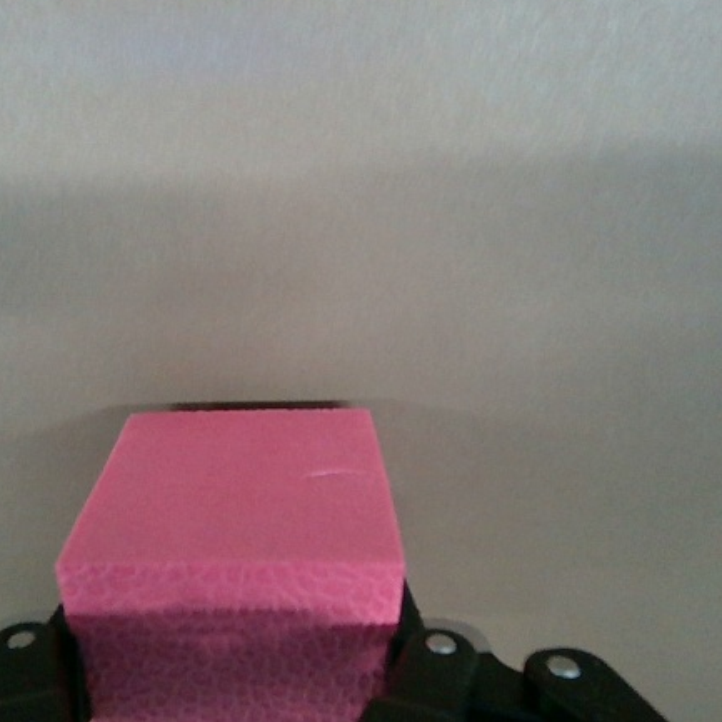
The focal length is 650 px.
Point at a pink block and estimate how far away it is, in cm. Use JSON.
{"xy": [234, 569], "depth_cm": 10.9}
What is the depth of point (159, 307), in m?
0.162
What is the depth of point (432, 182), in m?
0.151
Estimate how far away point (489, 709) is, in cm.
10.3
